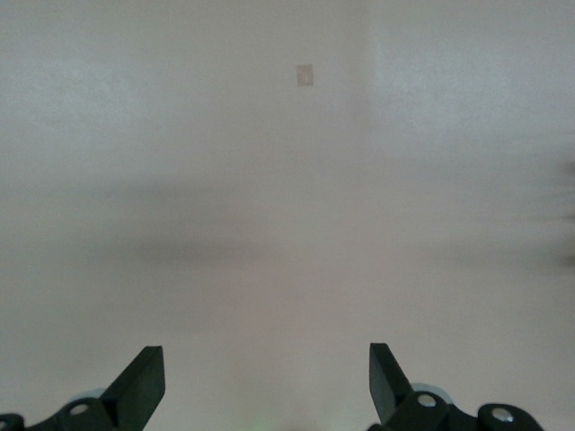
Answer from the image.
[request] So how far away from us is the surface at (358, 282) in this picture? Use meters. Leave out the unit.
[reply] 0.581
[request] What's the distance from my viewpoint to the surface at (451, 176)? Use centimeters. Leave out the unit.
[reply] 53.7
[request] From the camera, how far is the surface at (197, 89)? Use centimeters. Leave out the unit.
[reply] 51.4
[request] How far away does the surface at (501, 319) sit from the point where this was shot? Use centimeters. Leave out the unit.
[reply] 59.1
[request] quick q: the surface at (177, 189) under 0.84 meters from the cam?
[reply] yes
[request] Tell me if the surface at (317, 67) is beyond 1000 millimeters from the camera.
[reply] no
